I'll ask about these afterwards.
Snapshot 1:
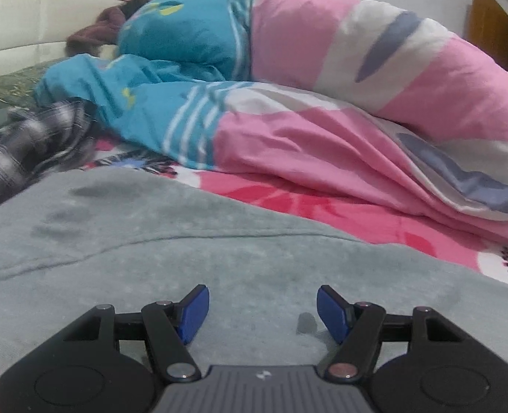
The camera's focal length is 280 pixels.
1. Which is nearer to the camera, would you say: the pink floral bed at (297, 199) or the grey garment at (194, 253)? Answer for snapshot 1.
The grey garment
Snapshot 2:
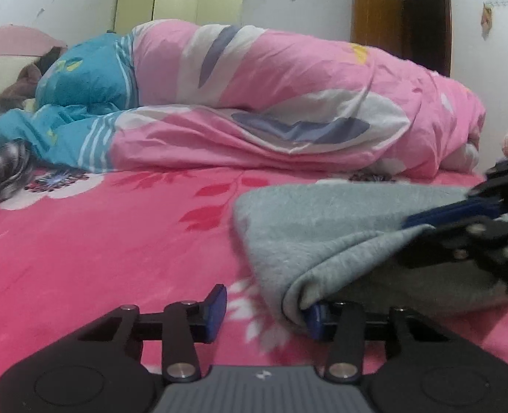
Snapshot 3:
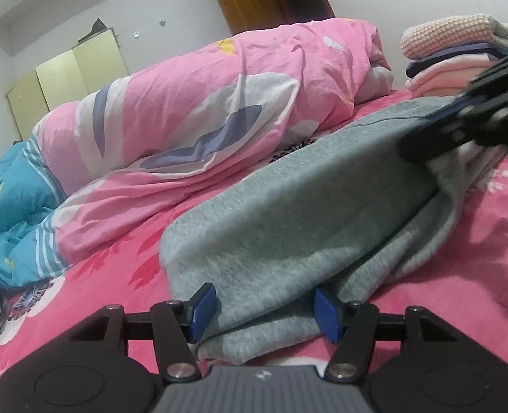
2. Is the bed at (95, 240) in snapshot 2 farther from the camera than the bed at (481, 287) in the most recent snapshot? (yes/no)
Yes
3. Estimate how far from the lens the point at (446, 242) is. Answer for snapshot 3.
Approximately 0.156m
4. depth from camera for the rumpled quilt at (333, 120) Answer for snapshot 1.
Approximately 0.326m
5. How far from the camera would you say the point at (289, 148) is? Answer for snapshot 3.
Approximately 0.542m
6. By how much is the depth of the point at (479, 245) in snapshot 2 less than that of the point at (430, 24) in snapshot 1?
0.163m
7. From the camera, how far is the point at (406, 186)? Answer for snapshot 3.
Approximately 0.152m
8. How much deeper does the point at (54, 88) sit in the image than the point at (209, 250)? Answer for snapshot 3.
Approximately 1.401m
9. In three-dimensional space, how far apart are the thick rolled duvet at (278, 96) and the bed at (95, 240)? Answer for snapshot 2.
Approximately 0.375m
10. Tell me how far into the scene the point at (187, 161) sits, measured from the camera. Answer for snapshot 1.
Approximately 0.357m
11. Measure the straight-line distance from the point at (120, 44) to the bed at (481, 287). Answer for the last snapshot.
Approximately 2.768m
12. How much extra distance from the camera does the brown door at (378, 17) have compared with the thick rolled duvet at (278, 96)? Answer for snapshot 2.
Approximately 1.407m
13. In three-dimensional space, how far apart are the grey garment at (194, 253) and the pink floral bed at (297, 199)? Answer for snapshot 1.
Approximately 0.175m
